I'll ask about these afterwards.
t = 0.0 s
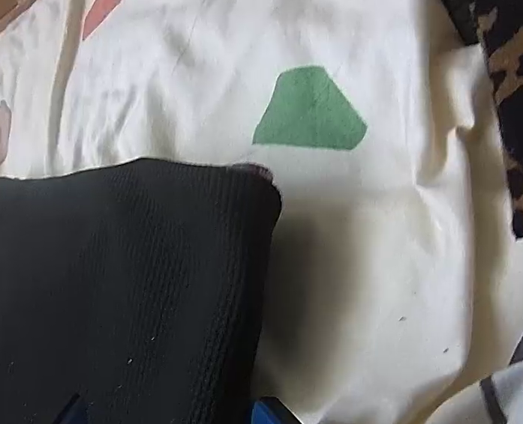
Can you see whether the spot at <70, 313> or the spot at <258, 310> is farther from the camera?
the spot at <70, 313>
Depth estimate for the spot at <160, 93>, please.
~307mm
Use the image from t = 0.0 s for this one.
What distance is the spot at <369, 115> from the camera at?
~218mm
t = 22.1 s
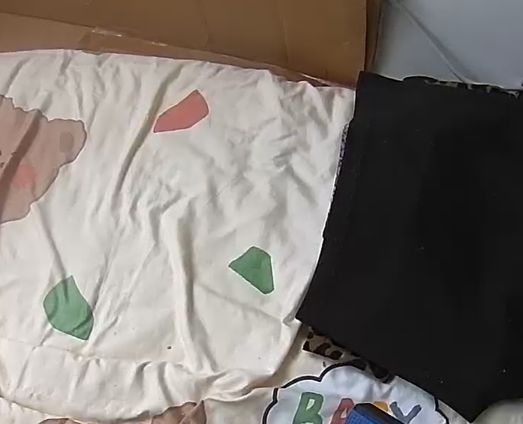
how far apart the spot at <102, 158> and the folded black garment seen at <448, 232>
~430mm
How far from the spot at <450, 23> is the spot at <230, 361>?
~478mm
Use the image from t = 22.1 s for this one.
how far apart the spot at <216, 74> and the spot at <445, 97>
~321mm
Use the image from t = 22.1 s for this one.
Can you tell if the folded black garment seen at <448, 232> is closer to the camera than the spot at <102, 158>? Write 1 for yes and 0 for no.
1
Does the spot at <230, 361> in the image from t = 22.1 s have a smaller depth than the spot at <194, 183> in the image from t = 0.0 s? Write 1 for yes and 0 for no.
0
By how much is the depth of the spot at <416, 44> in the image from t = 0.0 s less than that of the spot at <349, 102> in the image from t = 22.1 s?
523mm
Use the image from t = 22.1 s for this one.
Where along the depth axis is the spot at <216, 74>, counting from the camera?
~767mm
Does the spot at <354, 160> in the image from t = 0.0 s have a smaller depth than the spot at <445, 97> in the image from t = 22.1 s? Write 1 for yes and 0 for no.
1
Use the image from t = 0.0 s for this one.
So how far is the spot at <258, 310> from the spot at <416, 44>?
~115mm
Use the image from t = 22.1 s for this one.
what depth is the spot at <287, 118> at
~712mm
